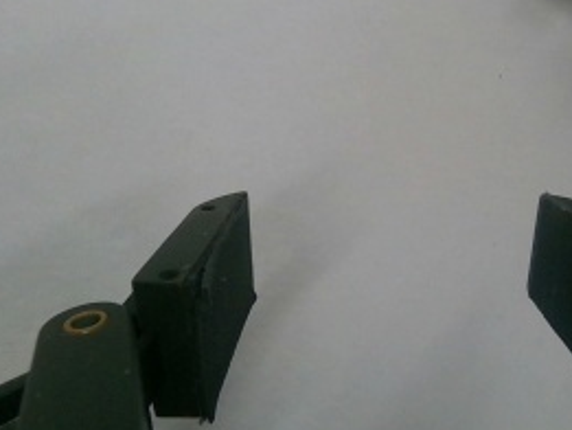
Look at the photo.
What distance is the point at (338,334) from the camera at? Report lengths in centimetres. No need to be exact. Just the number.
15
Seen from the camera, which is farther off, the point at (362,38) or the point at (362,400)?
point at (362,38)
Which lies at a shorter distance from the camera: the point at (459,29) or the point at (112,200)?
point at (112,200)
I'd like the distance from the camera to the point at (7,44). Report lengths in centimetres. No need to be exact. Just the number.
16
